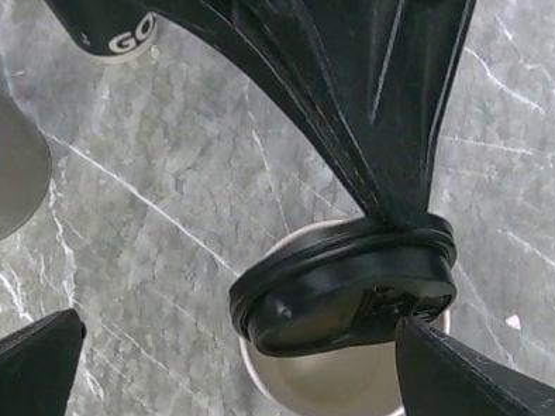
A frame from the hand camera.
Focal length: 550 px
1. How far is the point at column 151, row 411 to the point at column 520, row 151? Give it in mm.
292 millimetres
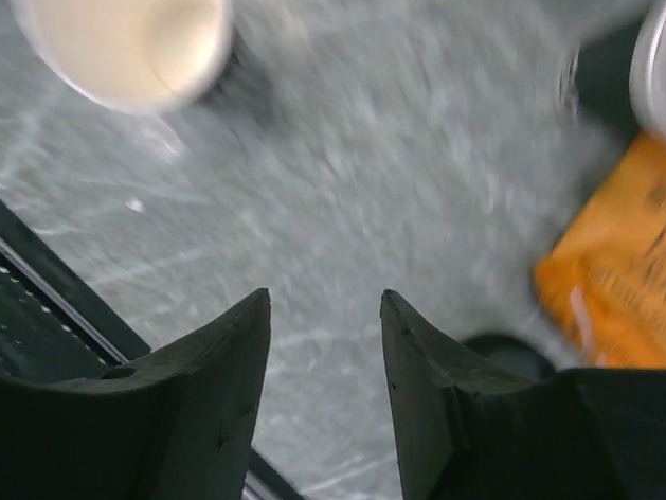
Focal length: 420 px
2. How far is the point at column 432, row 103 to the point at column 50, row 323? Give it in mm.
336 millimetres
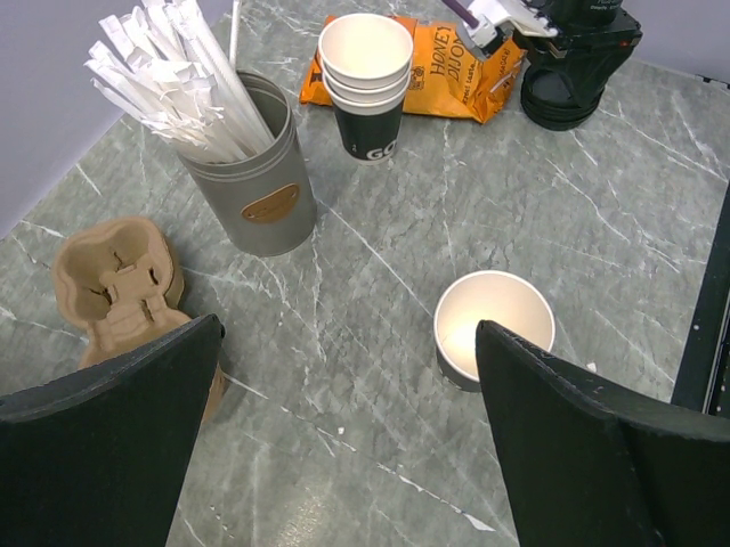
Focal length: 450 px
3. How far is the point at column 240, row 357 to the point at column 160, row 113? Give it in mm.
244 millimetres
